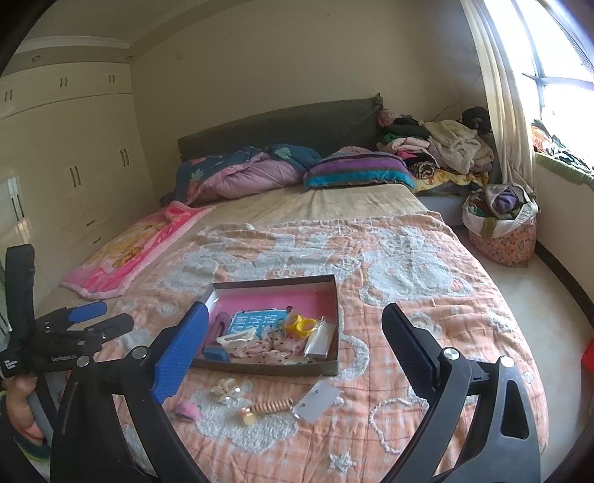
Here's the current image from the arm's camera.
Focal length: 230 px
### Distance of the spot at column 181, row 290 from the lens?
It's 0.59 m away.

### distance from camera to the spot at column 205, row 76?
The depth is 1.93 m.

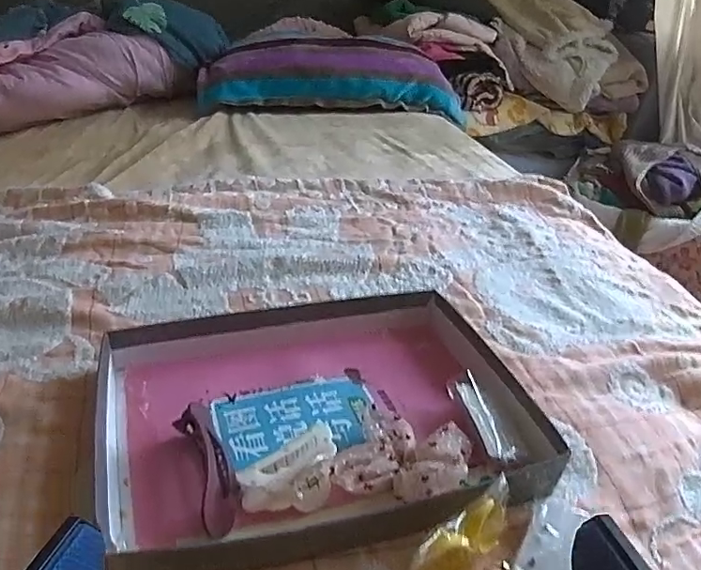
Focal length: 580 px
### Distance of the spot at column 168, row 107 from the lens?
It's 1.31 m away.

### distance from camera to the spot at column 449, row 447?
The depth is 0.37 m.

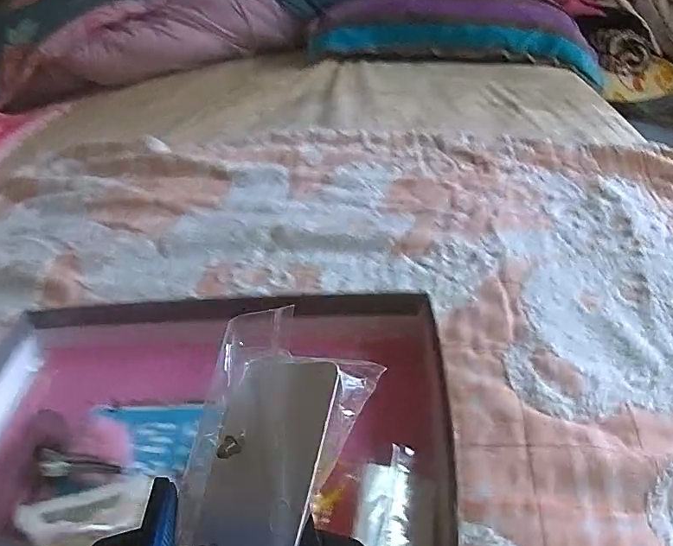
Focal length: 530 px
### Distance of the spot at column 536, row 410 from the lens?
It's 0.29 m away.

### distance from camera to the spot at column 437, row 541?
The depth is 0.21 m.

